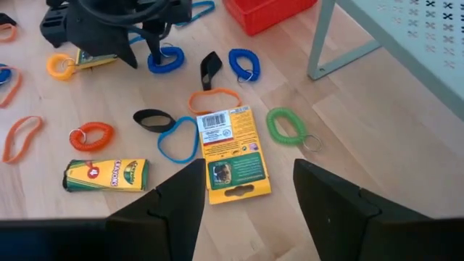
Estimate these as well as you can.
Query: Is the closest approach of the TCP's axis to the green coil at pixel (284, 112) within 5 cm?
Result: no
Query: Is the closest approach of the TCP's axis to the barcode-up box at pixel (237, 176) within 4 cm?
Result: no
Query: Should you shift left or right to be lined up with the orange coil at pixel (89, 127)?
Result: left
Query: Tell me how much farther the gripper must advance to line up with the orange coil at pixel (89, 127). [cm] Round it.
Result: 21 cm
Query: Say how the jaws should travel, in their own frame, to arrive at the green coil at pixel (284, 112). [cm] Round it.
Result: right: 6 cm; down: 3 cm; forward: 19 cm
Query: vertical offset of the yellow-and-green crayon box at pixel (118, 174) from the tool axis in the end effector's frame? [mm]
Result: down: 93 mm
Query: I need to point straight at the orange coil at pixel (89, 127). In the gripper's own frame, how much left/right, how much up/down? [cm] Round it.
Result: left: 21 cm; down: 6 cm
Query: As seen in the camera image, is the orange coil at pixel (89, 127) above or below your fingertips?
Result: above
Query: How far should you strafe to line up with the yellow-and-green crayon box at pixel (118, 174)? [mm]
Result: left: 145 mm
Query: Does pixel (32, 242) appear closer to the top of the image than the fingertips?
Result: no
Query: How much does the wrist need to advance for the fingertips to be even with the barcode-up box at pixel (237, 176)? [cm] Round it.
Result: 14 cm
